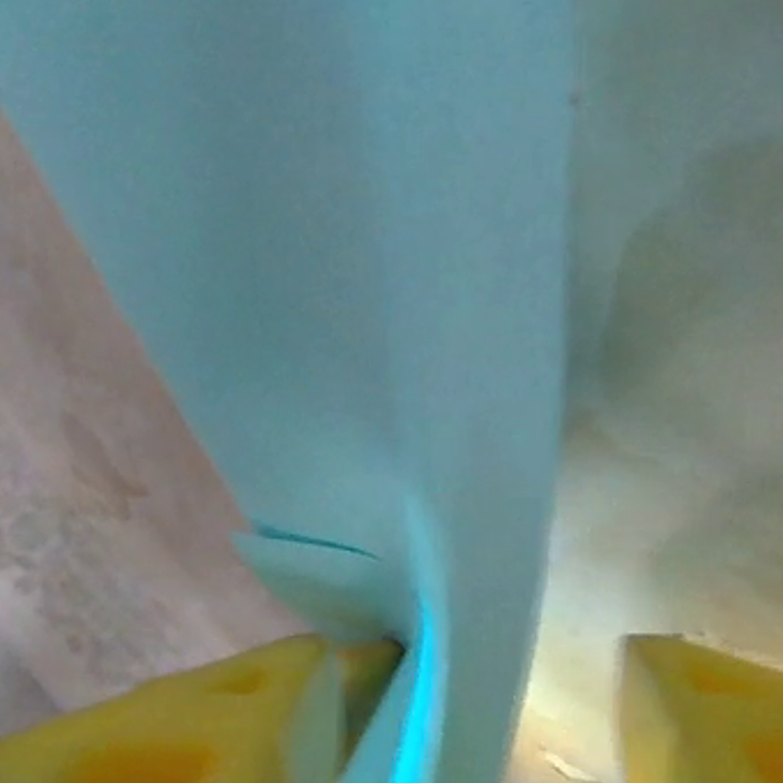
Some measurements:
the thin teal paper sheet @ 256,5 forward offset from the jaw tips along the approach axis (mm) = 16
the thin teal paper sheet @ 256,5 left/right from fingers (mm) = left by 20
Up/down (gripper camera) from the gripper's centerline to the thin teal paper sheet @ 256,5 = up
